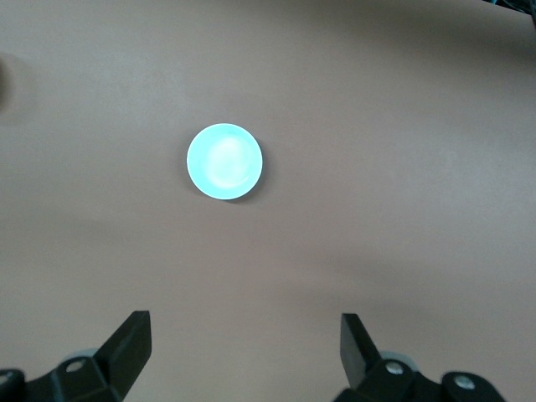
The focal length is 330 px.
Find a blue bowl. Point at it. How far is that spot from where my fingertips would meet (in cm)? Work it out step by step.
Where the fingertips would meet: at (248, 320), depth ~ 16.4 cm
Blue bowl: at (225, 162), depth ~ 55.5 cm
Ahead = object depth - fingertip depth = 55.5 - 16.4 = 39.1 cm
Right of the fingertips ~ -6.5 cm
Down from the fingertips ~ -12.7 cm
Distance = sqrt(ahead**2 + right**2 + down**2) = sqrt(39.1**2 + (-6.5)**2 + (-12.7)**2) = 41.6 cm
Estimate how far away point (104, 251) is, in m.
0.575
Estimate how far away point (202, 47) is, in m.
0.537
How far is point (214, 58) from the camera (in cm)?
53.9
